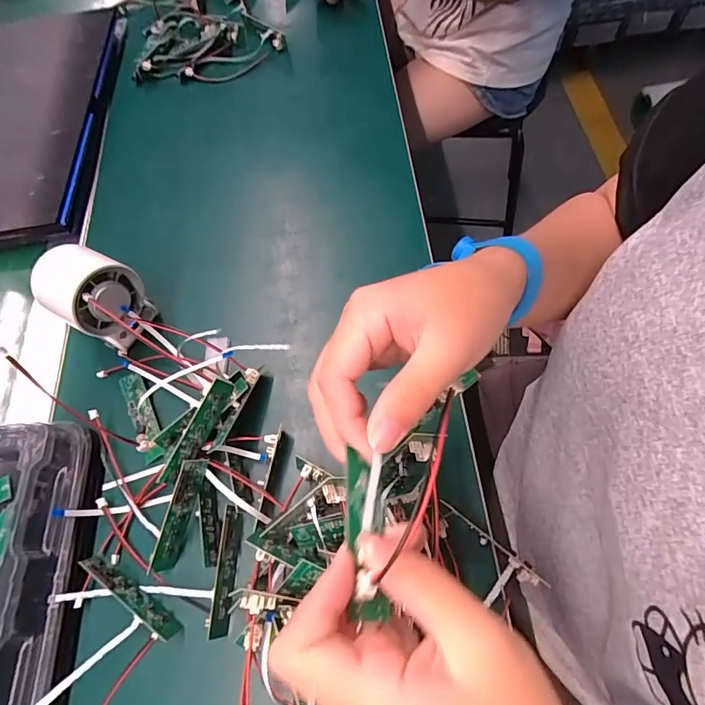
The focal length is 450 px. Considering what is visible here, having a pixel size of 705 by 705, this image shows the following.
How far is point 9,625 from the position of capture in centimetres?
27.8

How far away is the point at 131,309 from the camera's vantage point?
376 mm

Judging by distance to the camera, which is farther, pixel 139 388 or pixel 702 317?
pixel 139 388

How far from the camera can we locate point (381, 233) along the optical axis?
1.469 feet

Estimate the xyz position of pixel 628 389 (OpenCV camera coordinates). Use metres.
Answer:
(0.137, 0.019, 0.223)

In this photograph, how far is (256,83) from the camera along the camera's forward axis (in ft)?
1.83

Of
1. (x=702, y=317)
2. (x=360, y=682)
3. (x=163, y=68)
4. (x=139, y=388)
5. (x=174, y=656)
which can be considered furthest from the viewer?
(x=163, y=68)

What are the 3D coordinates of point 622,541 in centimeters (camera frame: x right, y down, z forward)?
(13.9, 9.7, 23.1)

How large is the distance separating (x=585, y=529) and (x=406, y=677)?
0.19 metres

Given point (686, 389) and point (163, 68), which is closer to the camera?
point (686, 389)

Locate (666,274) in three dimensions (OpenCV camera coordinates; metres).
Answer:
(0.148, -0.037, 0.212)

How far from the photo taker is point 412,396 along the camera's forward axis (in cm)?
18.3

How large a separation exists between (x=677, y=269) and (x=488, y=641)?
0.18m

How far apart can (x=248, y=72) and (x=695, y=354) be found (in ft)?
1.91

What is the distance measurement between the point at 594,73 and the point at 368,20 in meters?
1.26

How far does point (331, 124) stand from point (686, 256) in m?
0.42

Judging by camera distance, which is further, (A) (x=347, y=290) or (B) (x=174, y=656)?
(A) (x=347, y=290)

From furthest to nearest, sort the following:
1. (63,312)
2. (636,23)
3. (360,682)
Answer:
(636,23) > (63,312) > (360,682)

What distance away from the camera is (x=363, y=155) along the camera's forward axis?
1.645ft

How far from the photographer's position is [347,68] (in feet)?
1.74

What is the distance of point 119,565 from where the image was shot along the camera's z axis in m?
0.33

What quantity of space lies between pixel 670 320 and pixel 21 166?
60.8cm

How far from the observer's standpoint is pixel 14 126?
51.9 cm
